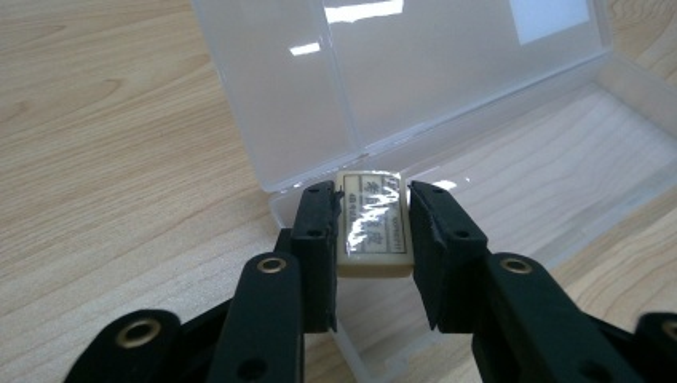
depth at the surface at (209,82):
7 in
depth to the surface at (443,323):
3 in
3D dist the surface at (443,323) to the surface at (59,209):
6 in
